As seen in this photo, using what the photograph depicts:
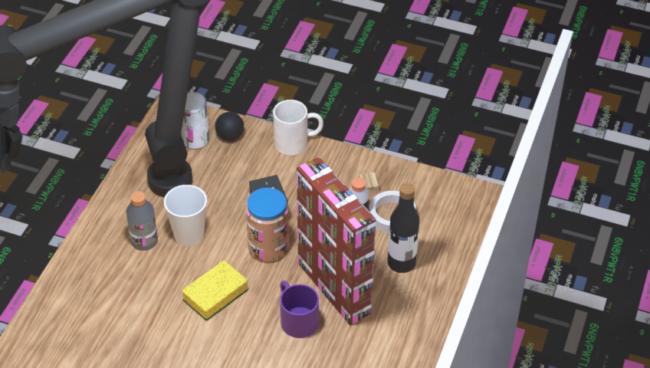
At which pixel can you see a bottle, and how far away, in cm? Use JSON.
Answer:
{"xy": [142, 222], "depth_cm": 272.5}

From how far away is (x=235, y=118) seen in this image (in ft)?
9.749

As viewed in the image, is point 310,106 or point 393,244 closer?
point 393,244

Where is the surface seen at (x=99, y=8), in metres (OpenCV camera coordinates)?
(-0.430, -0.334, 2.513)

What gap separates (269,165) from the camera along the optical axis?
296.0 centimetres

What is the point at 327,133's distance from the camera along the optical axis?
4.128m

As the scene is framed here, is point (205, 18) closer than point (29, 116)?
No

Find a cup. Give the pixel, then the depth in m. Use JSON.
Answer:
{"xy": [186, 213], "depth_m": 2.818}

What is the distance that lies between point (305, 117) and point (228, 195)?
0.241 meters

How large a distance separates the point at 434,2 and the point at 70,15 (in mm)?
2233

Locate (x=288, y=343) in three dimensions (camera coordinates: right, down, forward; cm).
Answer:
(-7.3, 31.9, 263.3)

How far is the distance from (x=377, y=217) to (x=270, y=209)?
27.1cm

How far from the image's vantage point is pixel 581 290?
3.715 m

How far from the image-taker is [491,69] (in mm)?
4330

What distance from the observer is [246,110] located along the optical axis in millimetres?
4194

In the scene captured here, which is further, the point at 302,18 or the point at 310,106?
the point at 302,18

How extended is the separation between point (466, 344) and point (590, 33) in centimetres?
247.9

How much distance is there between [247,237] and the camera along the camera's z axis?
2.754 metres

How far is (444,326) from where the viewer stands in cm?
266.5
